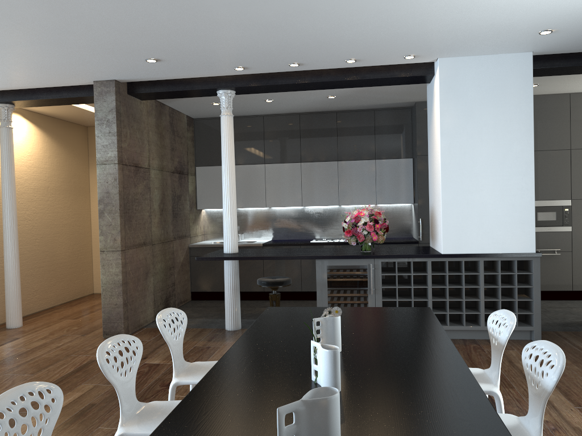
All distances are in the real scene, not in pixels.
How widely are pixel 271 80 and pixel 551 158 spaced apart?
429 cm

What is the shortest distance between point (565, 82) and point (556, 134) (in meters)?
0.95

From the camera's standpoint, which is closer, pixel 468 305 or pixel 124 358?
pixel 124 358

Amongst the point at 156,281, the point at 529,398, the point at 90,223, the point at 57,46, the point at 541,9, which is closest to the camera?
the point at 529,398

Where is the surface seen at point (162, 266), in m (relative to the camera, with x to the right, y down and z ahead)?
(-1.79, 0.68, 7.02)

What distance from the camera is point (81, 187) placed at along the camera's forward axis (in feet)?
28.7

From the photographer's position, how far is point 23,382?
443 cm

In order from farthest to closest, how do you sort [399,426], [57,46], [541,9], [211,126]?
1. [211,126]
2. [57,46]
3. [541,9]
4. [399,426]

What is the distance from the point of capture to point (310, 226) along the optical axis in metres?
8.59

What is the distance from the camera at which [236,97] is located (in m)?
6.95

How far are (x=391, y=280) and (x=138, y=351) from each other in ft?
11.8

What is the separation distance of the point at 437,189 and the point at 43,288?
5.94m

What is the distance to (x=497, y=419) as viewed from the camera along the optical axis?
5.76 ft

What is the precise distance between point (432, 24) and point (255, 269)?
4758 mm

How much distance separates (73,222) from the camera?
27.8 feet

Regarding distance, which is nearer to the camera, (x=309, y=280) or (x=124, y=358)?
(x=124, y=358)

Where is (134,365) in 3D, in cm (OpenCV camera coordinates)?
(-83, 78, 268)

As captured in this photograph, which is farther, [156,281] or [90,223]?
[90,223]

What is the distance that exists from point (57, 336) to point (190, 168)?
3331 millimetres

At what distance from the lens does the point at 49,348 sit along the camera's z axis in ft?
18.1

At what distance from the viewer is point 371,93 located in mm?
6929

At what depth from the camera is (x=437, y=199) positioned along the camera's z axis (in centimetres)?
559

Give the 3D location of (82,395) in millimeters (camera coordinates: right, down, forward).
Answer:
(-1690, 1442, 4079)
